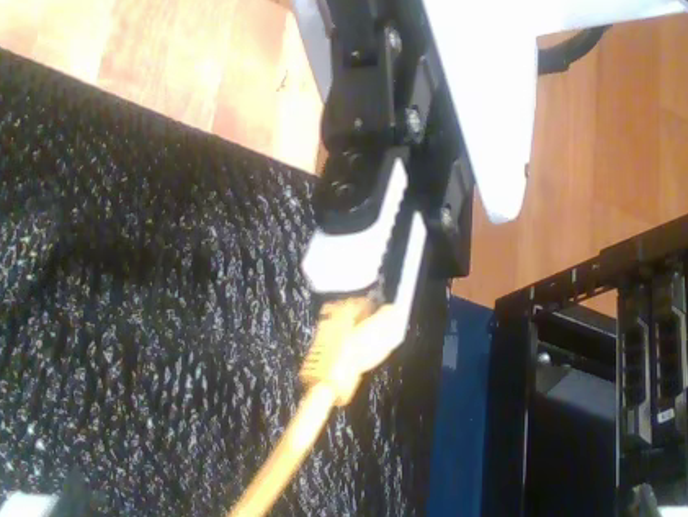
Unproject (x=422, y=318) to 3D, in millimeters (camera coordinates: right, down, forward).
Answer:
(53, 41, 676)

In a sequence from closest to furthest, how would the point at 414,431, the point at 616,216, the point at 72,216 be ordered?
the point at 72,216 → the point at 414,431 → the point at 616,216

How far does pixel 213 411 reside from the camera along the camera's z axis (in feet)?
1.889

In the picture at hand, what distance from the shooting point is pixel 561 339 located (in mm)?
745

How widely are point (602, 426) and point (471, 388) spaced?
0.108 meters

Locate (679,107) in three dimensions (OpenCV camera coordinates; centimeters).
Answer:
(77.6, -35.0, 230.7)

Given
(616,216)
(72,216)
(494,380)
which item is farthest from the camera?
(616,216)

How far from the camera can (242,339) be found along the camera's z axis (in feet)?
1.961

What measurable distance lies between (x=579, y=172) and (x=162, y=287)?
63.09 inches

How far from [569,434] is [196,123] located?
0.354m

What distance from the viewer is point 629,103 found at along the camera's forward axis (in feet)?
7.264

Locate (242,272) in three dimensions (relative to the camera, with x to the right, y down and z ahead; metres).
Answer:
(-0.062, 0.009, 0.609)

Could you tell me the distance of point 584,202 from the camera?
203.8 cm

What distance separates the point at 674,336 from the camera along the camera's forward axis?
59.7cm

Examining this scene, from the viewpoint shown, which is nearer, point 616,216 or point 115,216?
point 115,216

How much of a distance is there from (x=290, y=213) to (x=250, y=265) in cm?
4.8

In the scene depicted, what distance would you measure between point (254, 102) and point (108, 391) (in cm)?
29.5

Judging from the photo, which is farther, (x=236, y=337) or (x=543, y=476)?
(x=543, y=476)

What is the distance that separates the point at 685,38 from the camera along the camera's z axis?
7.880ft

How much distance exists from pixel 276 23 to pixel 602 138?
57.40 inches

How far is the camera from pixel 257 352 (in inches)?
23.63

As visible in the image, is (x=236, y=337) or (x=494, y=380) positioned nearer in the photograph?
(x=236, y=337)

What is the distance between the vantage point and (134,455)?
545 mm
